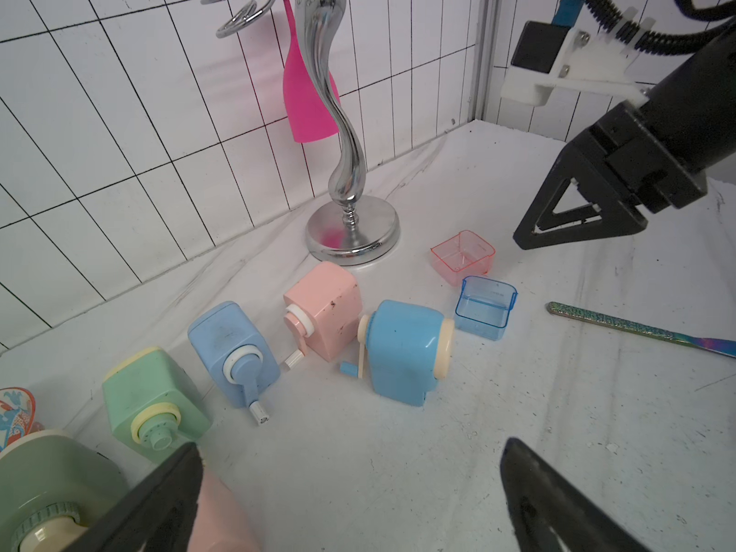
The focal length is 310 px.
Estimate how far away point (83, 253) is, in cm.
44.4
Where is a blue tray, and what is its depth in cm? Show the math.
Location: (485, 307)
Edge pixels: (476, 335), (492, 279)
Span in the image = √((492 - 476)² + (335 - 279)²) = 58 px
Actual span ≈ 6.4 cm
Distance from the camera = focal length · actual span / span in the image = 310 · 6.4 / 58 = 34.2 cm
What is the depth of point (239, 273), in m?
0.453
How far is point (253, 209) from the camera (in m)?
0.554
